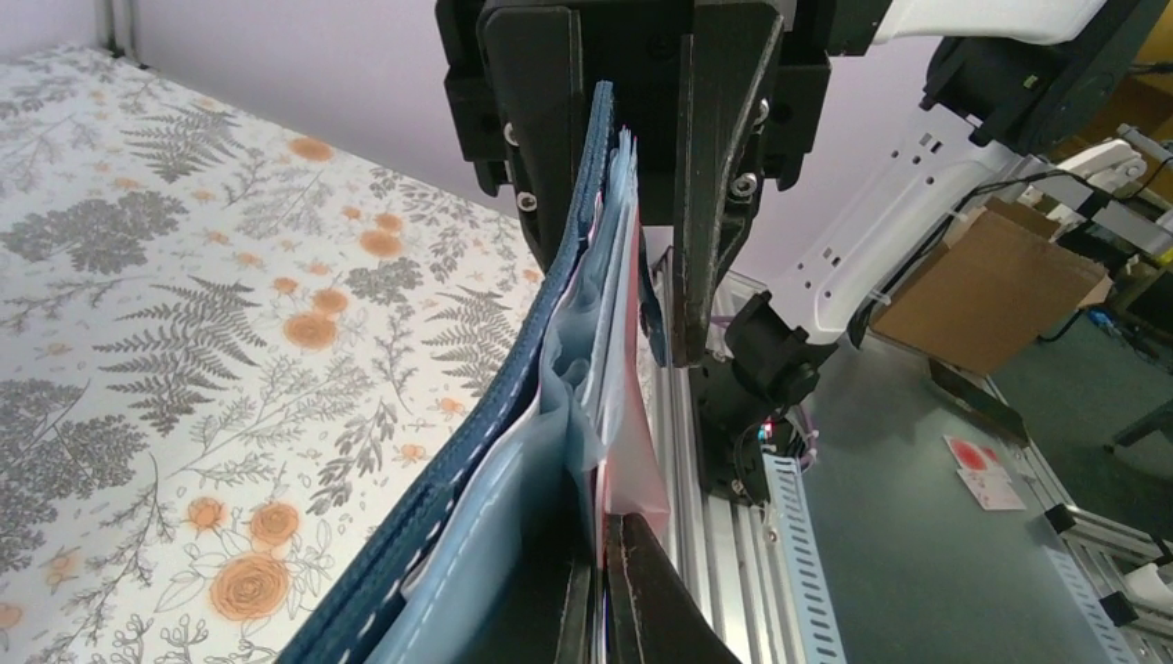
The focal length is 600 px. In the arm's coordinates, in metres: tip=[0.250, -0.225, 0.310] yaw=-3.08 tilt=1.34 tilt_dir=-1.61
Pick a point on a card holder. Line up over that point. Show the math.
Card holder: pixel (484, 512)
Where the gripper would land: below the picture
Offset right in the picture ≈ -0.023 m
Offset up in the picture ≈ -0.011 m, after correcting for the viewing angle (in raw pixels, the point is above the landing spot)
Picture right, in the arm's axes = (cos(yaw), sin(yaw)) = (cos(-3.08), sin(-3.08)) = (-0.998, -0.062)
Picture up, in the arm's axes = (-sin(yaw), cos(yaw)) = (0.062, -0.998)
Move = offset right * picture right + offset up * picture up = -0.023 * (-0.998, -0.062) + (-0.011) * (0.062, -0.998) = (0.022, 0.012) m
Target = tip + move = (0.250, -0.225) + (0.022, 0.012) = (0.272, -0.213) m
Length of the move = sqrt(0.022^2 + 0.012^2) = 0.025 m
Already lined up (within 0.02 m)? 0.025 >= 0.02, so no
